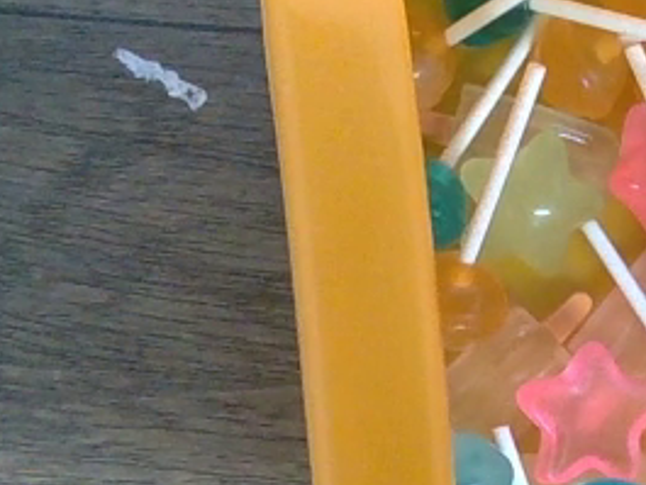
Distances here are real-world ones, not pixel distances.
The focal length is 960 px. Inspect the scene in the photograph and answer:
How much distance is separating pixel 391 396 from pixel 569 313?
7.9 centimetres

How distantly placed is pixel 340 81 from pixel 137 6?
0.302ft

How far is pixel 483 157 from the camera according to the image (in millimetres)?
141

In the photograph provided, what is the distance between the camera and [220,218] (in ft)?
0.484

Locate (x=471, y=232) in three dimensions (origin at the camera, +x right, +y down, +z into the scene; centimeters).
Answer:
(2.2, -0.1, 13.8)

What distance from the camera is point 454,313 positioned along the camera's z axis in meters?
0.133

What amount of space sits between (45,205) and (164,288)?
0.022 metres

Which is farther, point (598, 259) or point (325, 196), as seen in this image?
point (598, 259)

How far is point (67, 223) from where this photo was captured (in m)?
0.147

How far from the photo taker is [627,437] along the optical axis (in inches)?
5.24

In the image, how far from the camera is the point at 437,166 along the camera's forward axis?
137 millimetres

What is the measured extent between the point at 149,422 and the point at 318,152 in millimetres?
88

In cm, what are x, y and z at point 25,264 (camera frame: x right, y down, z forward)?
(-4.4, 0.4, 14.7)

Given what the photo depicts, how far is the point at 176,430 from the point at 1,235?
0.039 m

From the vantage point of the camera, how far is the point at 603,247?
137mm

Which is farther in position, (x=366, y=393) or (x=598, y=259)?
(x=598, y=259)

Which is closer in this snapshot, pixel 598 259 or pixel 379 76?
pixel 379 76

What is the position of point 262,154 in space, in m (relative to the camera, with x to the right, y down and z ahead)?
(-0.009, -0.013, 0.149)

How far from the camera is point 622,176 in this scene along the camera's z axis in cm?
13.9

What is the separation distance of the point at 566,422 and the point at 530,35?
57 mm

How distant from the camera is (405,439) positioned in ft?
0.213
